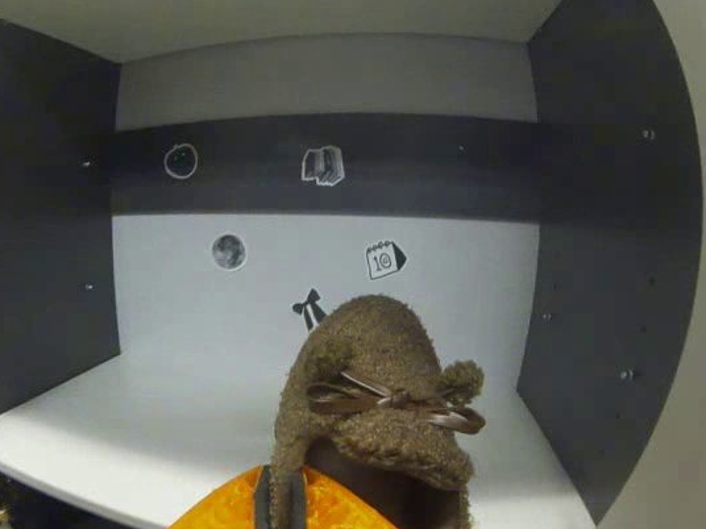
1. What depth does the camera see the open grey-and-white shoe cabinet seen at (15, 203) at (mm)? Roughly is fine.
295 millimeters
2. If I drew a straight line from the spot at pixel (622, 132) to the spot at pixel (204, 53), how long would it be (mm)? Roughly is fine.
450 millimeters
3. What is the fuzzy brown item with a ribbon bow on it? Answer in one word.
Slipper
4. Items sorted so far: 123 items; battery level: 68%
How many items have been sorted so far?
So far, 123 items have been sorted.
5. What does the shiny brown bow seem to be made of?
Satin-like ribbon
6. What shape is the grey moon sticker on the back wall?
Round, like a circle
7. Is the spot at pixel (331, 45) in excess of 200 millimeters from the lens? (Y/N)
Y
